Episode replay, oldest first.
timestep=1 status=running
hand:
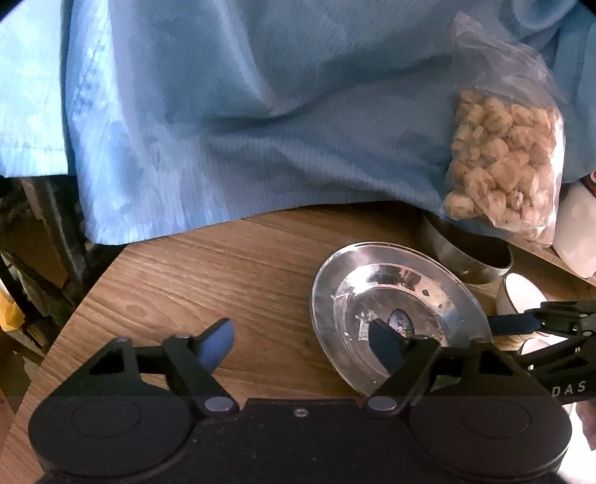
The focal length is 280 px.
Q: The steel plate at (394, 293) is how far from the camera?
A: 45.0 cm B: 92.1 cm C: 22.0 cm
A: C
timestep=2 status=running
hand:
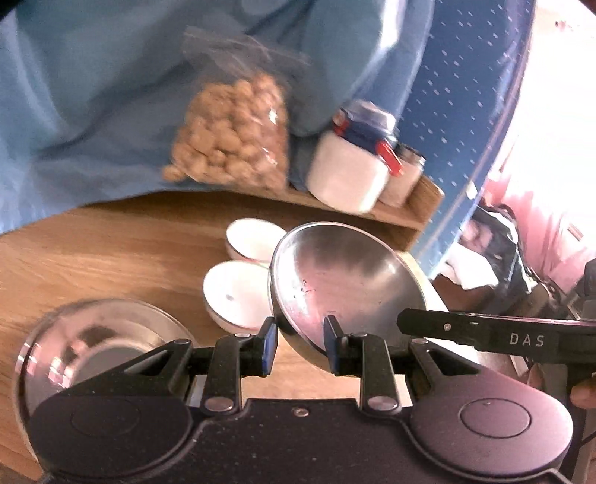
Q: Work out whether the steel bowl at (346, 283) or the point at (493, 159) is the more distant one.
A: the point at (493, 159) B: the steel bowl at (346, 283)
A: A
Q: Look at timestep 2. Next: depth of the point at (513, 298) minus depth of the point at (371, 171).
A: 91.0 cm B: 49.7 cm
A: A
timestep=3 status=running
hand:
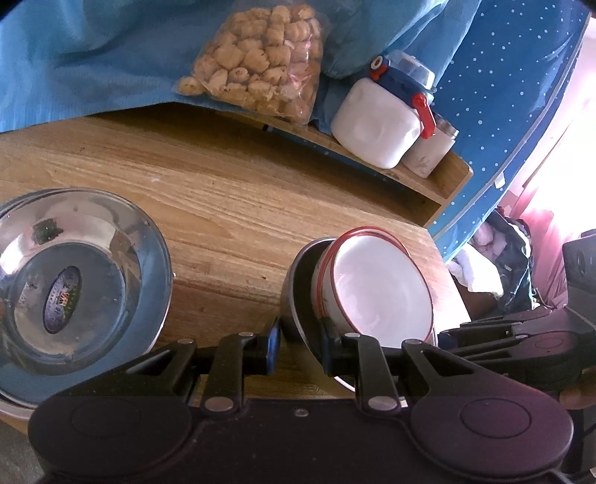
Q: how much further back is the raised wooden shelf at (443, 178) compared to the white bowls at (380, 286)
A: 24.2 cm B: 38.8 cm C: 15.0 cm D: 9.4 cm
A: A
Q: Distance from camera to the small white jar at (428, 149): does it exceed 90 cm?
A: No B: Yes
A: A
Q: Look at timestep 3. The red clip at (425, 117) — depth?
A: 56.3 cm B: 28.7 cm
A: B
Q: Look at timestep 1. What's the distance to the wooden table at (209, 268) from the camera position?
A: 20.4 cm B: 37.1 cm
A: A
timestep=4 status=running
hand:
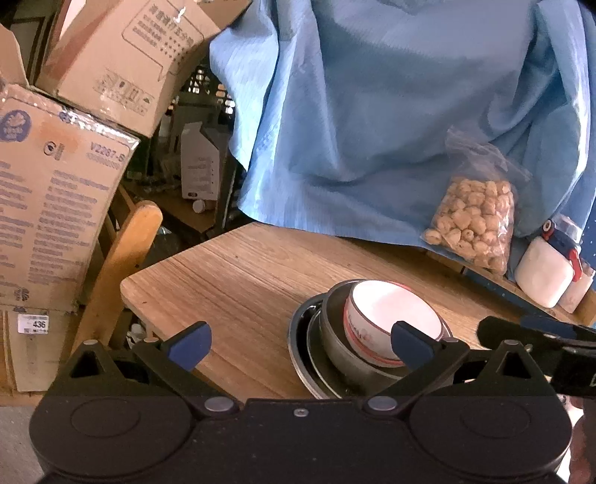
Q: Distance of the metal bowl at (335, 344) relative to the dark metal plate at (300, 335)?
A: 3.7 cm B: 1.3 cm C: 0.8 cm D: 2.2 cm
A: A
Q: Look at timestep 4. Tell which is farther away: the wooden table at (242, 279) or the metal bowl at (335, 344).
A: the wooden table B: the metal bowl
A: A
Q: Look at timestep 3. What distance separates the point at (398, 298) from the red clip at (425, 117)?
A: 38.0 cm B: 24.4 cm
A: B
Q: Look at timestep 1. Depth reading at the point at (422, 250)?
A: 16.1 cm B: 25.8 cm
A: B
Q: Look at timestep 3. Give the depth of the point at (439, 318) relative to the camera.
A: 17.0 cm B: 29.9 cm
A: B
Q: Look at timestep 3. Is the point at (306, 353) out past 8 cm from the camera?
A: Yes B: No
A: A
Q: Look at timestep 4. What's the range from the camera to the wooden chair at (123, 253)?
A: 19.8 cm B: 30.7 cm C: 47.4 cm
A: B
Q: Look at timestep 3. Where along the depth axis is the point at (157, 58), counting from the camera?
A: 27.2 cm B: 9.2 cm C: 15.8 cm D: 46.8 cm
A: A
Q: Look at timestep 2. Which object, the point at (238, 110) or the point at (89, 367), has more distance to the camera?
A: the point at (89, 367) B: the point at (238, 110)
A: B
